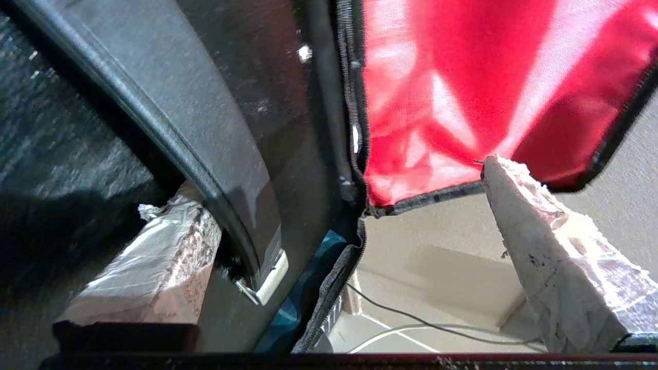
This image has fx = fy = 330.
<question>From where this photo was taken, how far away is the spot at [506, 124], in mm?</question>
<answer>221 millimetres</answer>
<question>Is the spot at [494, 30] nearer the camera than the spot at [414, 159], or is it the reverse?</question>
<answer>the spot at [494, 30]</answer>
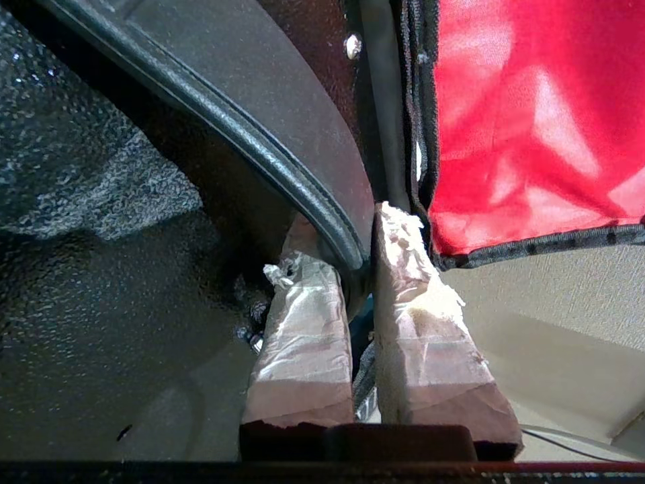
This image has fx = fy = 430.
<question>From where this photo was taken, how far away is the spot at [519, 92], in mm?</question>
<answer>197 millimetres</answer>
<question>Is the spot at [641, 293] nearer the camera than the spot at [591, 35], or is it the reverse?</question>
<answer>the spot at [591, 35]</answer>
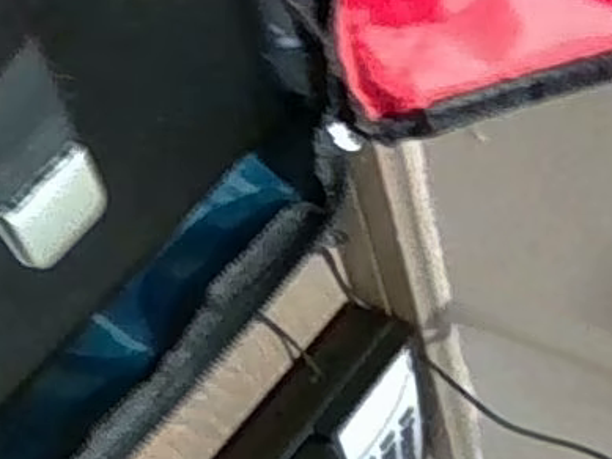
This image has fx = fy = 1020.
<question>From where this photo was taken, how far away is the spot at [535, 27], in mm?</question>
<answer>323 millimetres</answer>
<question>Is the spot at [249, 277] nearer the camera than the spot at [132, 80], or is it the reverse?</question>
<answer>the spot at [132, 80]</answer>
